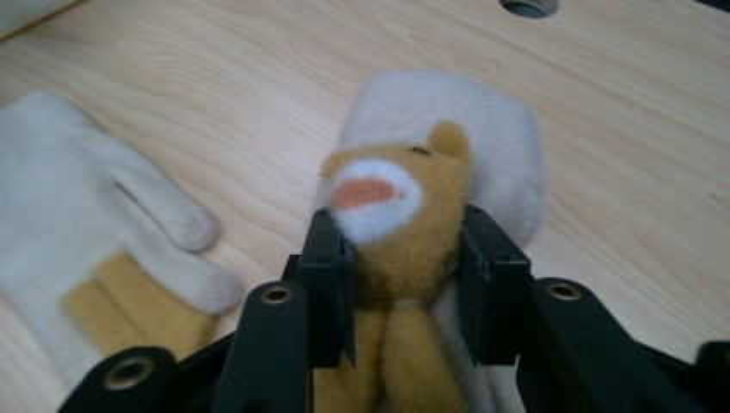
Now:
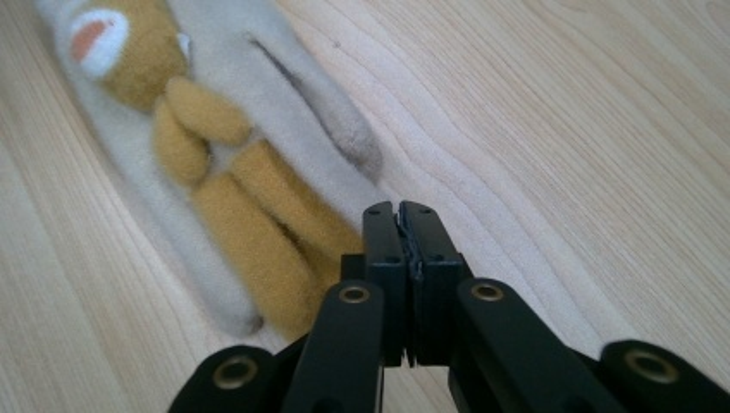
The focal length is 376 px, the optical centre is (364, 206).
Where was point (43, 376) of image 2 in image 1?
out of view
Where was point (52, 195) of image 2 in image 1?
out of view
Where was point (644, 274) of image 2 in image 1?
hidden
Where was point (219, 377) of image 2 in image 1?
on the gripper
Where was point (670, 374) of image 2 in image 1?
on the gripper
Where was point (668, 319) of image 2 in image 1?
hidden
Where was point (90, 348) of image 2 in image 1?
out of view
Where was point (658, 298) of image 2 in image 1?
hidden
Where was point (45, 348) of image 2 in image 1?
out of view
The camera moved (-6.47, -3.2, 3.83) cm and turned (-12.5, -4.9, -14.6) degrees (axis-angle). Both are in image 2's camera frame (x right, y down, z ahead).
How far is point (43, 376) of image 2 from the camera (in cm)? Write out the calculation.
Same point in image 1: out of view, so can't triangulate
Depth: about 13.8 cm
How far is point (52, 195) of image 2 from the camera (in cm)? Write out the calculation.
Same point in image 1: out of view, so can't triangulate
Depth: about 15.8 cm
